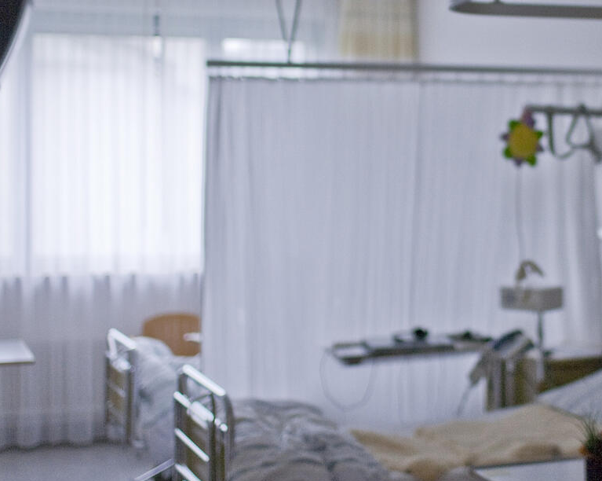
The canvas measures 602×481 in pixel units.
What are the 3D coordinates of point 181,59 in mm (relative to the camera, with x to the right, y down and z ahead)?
(-714, -1082, 5429)

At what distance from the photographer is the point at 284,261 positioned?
373 cm

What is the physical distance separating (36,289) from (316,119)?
234cm

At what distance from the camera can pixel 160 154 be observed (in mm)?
5406

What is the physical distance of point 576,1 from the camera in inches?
171

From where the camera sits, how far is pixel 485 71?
156 inches

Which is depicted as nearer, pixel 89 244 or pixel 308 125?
pixel 308 125

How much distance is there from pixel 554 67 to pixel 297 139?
1.57 m

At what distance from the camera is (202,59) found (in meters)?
5.46

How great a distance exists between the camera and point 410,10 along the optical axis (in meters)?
5.83

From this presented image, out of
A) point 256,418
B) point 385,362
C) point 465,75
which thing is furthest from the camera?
point 465,75

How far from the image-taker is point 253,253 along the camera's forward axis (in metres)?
3.69

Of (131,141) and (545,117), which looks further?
(131,141)

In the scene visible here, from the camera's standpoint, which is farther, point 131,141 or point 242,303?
point 131,141

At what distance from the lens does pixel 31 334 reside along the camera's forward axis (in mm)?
5293

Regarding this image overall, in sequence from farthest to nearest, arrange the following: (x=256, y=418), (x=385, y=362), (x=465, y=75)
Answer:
(x=465, y=75) > (x=385, y=362) > (x=256, y=418)

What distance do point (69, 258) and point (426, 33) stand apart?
2599 mm

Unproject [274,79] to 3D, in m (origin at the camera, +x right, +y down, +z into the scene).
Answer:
(-0.11, -0.65, 3.70)

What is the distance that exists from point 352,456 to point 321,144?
4.49 ft

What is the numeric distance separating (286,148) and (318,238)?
1.29 feet

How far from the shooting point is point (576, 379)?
162 inches

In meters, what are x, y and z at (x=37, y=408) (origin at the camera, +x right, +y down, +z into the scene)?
(-1.54, 0.98, 5.28)

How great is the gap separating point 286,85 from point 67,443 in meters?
2.75
